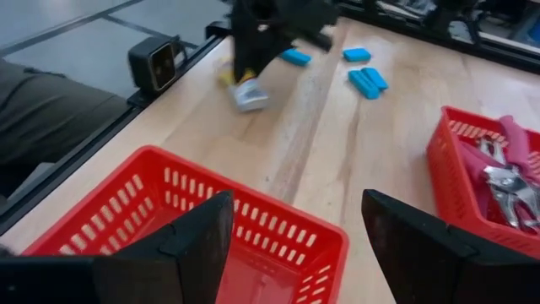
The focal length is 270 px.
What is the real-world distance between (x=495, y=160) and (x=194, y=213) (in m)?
0.29

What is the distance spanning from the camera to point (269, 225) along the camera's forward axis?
189 millimetres

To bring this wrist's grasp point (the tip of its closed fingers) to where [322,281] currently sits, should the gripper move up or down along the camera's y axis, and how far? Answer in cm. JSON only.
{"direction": "down", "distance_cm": 5.9}

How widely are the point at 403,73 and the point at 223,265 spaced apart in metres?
0.47

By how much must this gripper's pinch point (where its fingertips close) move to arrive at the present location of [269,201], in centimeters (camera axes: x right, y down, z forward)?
(-1.1, 1.3, 6.7)

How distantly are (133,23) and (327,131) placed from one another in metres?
2.23

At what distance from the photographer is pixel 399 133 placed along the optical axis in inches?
13.50

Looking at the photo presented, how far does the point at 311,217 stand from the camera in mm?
173

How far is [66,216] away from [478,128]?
1.235 ft

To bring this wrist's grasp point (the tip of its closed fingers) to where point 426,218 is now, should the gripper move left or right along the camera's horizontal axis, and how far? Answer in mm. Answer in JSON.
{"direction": "right", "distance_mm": 34}

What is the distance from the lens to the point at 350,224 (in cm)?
24.2

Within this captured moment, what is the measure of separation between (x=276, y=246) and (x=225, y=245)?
4.53 inches

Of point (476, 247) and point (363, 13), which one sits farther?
point (363, 13)

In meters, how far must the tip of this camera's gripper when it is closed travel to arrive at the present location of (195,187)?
0.10

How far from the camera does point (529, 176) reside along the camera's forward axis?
226 millimetres

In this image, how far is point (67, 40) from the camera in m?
1.73

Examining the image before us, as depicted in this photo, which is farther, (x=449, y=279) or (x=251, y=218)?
(x=251, y=218)

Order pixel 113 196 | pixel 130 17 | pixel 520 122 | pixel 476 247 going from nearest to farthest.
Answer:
1. pixel 476 247
2. pixel 113 196
3. pixel 520 122
4. pixel 130 17

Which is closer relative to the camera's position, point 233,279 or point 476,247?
point 476,247

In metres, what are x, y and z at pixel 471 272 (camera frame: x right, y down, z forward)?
(0.041, 0.024, 0.055)

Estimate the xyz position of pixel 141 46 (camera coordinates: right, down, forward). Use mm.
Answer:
(-135, -111, 282)

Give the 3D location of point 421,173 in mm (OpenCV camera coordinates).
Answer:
(167, 23, 301)

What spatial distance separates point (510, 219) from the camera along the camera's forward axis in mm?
202

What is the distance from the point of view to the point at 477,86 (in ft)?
1.55

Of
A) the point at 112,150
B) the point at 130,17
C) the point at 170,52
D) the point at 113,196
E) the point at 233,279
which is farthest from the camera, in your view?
the point at 130,17

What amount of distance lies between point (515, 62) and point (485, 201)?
1.648 ft

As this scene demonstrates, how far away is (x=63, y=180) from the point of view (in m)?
0.22
